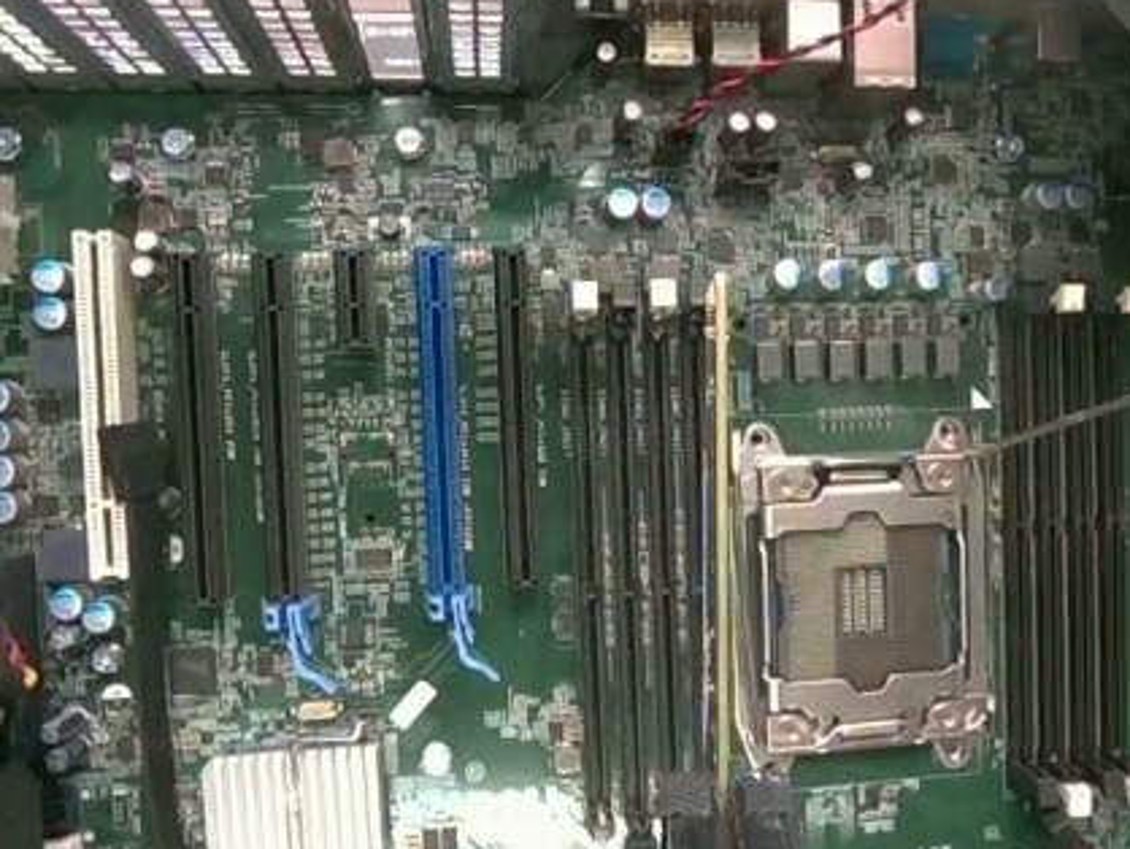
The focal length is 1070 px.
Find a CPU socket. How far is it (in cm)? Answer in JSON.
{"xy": [861, 590], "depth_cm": 30.3}
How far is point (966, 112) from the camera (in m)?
0.308
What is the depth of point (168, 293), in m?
0.267
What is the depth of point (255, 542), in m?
0.279
